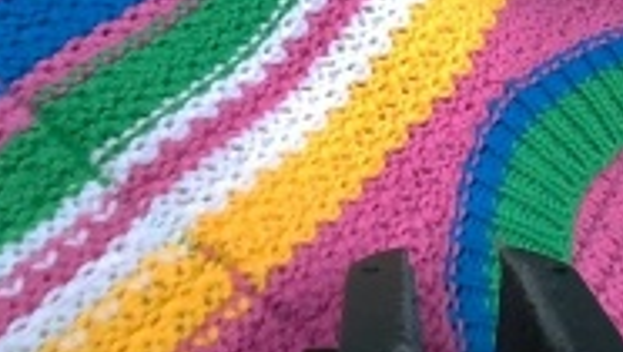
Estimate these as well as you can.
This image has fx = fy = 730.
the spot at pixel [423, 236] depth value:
106 millimeters.
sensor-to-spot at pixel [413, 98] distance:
122 millimeters.
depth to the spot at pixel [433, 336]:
96 millimeters.
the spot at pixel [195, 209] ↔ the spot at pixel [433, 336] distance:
37 millimeters.
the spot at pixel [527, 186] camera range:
117 millimeters.
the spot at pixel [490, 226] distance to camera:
109 millimeters.
